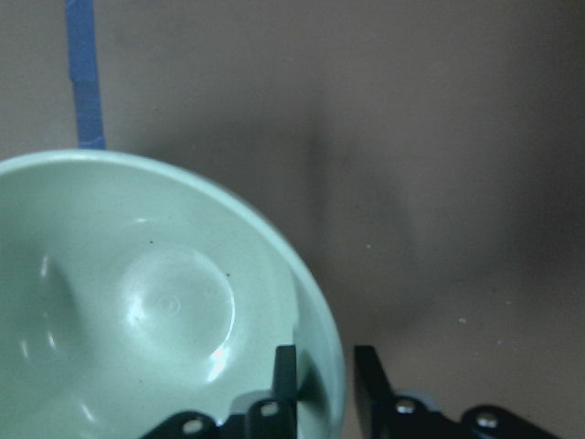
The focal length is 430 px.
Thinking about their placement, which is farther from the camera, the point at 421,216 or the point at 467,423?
the point at 421,216

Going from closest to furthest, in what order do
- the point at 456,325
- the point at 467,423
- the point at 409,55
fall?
the point at 467,423
the point at 409,55
the point at 456,325

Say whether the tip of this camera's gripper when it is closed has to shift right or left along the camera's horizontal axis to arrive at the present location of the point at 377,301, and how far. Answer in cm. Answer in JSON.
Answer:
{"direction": "right", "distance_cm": 2.1}

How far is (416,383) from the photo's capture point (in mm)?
177

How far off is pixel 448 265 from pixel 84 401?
151mm

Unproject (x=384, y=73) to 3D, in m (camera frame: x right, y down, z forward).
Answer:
(0.031, -0.051, 0.148)

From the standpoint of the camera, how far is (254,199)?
16.1 centimetres

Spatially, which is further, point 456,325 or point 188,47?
point 456,325

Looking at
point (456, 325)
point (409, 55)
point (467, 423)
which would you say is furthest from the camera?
point (456, 325)

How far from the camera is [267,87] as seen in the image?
0.496ft

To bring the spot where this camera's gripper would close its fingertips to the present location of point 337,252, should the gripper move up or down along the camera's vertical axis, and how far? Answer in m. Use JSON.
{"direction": "up", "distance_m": 0.045}

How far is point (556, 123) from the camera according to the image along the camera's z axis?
0.15 metres

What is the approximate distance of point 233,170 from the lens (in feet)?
0.52

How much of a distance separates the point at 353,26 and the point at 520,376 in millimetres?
152

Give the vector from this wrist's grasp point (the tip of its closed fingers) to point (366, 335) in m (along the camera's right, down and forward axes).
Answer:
(0.017, -0.011, 0.013)

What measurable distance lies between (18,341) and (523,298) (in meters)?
0.19

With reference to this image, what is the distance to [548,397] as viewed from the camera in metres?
0.18

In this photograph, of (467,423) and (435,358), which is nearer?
(467,423)

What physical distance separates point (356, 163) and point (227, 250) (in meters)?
0.06

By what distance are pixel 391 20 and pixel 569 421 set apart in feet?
0.58

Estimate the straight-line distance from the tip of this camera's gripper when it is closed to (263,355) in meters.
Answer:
0.03

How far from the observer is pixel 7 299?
0.486 ft

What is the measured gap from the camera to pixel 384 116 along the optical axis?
0.498 ft

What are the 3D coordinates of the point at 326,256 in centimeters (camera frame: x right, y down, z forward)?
(1.3, 1.4, 16.6)

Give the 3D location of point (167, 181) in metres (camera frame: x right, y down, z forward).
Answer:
(-0.042, -0.013, 0.141)

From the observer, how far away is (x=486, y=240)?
161 mm

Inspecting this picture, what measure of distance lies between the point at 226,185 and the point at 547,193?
0.390 feet
